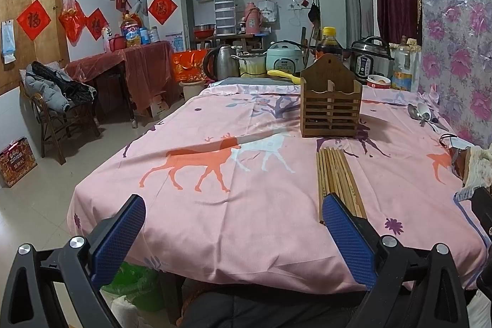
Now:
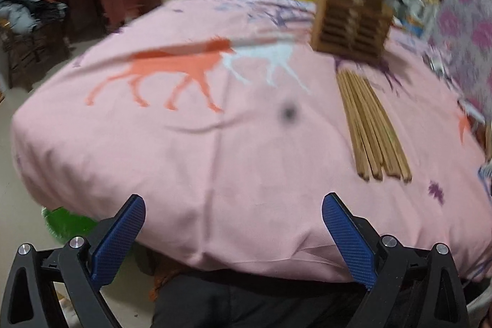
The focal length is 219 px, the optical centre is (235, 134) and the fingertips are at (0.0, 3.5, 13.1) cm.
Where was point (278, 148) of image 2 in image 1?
[264, 212]
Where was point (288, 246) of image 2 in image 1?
[264, 264]
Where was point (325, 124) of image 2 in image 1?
[299, 193]
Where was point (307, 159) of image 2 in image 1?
[282, 217]
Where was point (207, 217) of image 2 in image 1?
[219, 249]
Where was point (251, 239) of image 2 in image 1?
[243, 261]
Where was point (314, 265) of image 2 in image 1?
[284, 277]
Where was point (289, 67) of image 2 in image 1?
[280, 154]
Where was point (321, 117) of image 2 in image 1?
[298, 189]
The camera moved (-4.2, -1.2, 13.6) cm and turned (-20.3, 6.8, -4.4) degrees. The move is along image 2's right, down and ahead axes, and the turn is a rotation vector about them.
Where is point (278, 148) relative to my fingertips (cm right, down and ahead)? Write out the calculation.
Match in image 1: (264, 212)
Lens distortion: small
Without the rotation = (264, 212) rotated by (20.3, -6.8, 4.4) degrees = (234, 132)
Parallax in x = 234 - 278 = -44 px
Pixels from centre = 234 - 235 = -1 px
Depth = (focal length * move right - pixels from centre * move ahead) / parallax = (219 * (-4.2) - (-1) * 13.6) / (-44) = (-919.8 - (-13.6)) / (-44) = -906.2 / (-44) = 20.6 cm
Right of the camera = (x - centre x) * depth / focal length = (278 - 235) * 20.6 / 219 = 4.0 cm
Down from the camera = (y - centre y) * depth / focal length = (148 - 134) * 20.6 / 219 = 1.3 cm
Offset = (right, down, depth) - fingertips = (4.0, 1.3, 20.6) - (0.0, 3.5, 13.1) = (4.0, -2.2, 7.5) cm
Would the fingertips close on that exact spot? no
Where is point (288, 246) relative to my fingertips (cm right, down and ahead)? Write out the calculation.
Match in image 1: (264, 264)
Lens distortion: too large to triangulate
Depth: about 14.5 cm
Right of the camera: about 4.0 cm
Down from the camera: about 8.4 cm
Offset = (right, down, depth) - fingertips = (4.0, 8.4, 14.5) - (0.0, 3.5, 13.1) = (4.0, 4.9, 1.4) cm
Would the fingertips close on that exact spot? no
